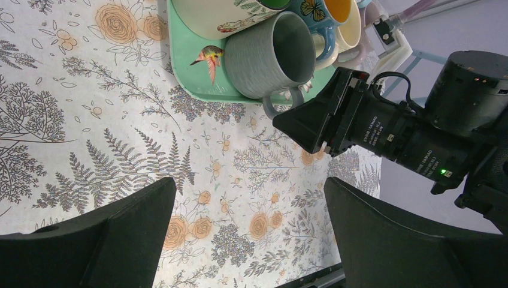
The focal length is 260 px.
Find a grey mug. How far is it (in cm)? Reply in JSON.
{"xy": [269, 51], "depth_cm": 30.5}
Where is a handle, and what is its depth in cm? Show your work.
Position in the image: (327, 31)
Edge pixels: (327, 27), (327, 58)
Apparent span = 58 - 27 = 31 px
True span ≈ 4.4 cm
Depth = focal length * true span / apparent span = 260 * 4.4 / 31 = 36.9 cm
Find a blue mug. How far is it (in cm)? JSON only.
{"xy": [323, 14], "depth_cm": 33.6}
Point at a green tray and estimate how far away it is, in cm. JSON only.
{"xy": [187, 43], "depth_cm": 31.6}
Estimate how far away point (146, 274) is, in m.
0.108
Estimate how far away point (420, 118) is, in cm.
24.0
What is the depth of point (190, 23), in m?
0.307
